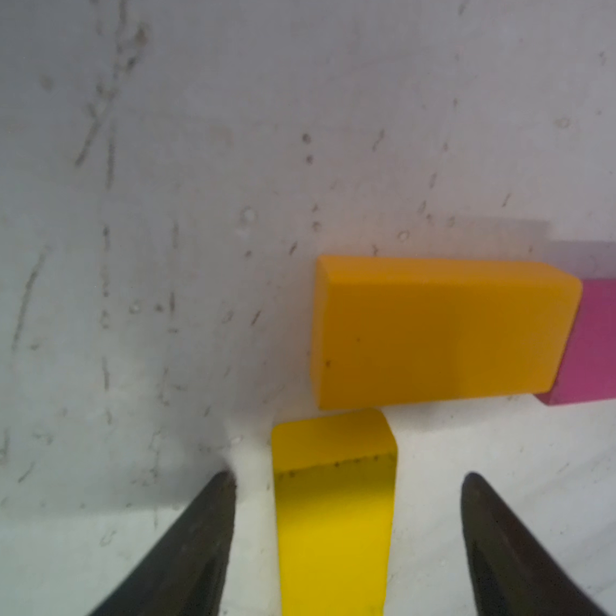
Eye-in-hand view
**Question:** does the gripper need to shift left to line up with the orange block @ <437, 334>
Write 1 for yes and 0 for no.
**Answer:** 0

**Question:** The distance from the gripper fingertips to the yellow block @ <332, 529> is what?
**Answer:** roughly 0.009 metres

